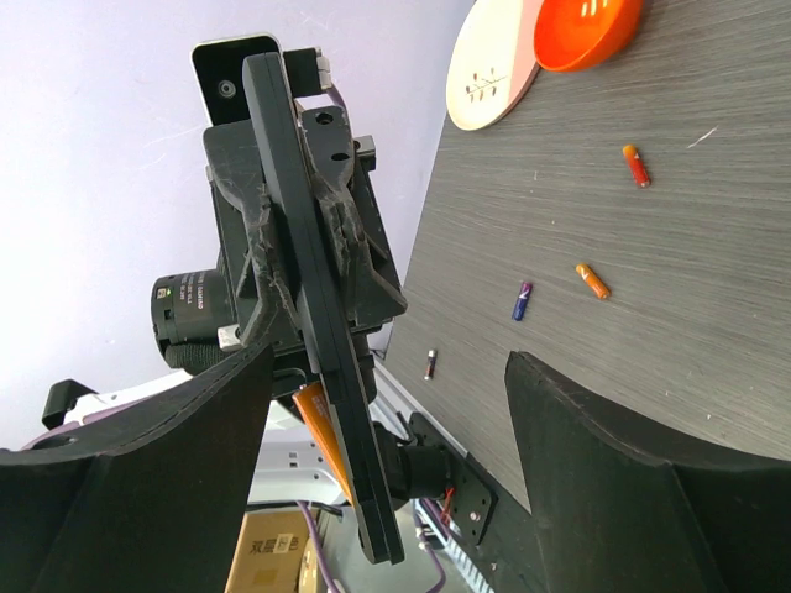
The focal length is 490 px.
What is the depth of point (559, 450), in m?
0.10
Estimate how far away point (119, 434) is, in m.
0.08
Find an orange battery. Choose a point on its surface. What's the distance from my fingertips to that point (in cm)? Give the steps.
Where the fingertips would meet: pixel (388, 354), depth ≈ 14.9 cm
Orange battery: pixel (583, 268), depth ≈ 45.4 cm
Forward = object depth - fingertip depth = 45.4 - 14.9 = 30.5 cm
Right of the fingertips ≈ 17.8 cm
Down from the fingertips ≈ -4.4 cm
Distance = √(forward² + right² + down²) = √(30.5² + 17.8² + (-4.4)²) = 35.6 cm
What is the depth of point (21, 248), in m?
0.62
